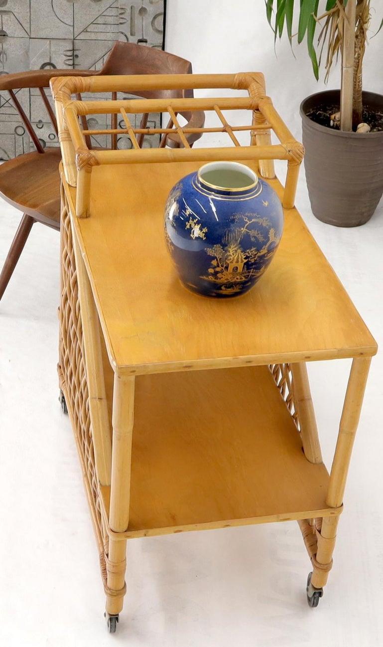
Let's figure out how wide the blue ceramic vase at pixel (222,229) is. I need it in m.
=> The blue ceramic vase at pixel (222,229): about 0.19 m.
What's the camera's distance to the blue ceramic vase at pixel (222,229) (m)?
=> Approximately 1.62 m.
